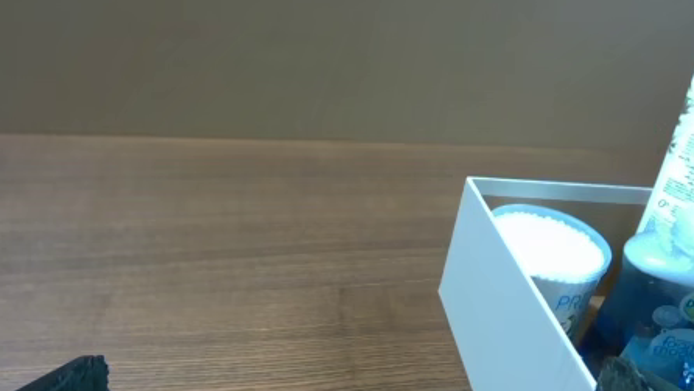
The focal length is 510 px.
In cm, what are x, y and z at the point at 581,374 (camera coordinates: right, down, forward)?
(9.5, 7.2, 20.0)

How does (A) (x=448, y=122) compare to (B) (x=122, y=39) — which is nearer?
(B) (x=122, y=39)

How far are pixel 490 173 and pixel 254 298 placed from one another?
1.135 ft

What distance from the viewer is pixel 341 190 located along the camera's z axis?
525mm

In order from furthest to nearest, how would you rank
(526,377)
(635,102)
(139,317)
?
(635,102) → (139,317) → (526,377)

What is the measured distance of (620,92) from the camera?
2.163 ft

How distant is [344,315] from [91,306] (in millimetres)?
175

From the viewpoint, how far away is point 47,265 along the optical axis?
376 mm

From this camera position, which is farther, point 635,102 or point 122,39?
point 635,102

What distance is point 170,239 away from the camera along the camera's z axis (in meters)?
0.421

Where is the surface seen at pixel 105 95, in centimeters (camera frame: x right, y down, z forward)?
(-26.5, -10.9, 55.7)

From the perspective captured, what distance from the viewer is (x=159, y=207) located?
0.460 metres

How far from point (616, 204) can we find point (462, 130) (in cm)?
30.5

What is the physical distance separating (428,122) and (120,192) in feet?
1.196

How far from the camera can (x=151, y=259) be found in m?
0.396

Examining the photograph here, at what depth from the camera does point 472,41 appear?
0.592 m

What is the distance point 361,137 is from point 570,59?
0.277 metres

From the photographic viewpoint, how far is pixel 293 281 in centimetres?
39.1

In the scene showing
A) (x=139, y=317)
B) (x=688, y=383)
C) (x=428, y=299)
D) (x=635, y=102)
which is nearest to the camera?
(x=688, y=383)

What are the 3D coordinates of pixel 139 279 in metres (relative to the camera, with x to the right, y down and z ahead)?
(-0.154, 0.062, 0.375)

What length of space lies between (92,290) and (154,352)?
3.14 inches

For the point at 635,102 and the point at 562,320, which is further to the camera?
the point at 635,102

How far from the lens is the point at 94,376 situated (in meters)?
0.090
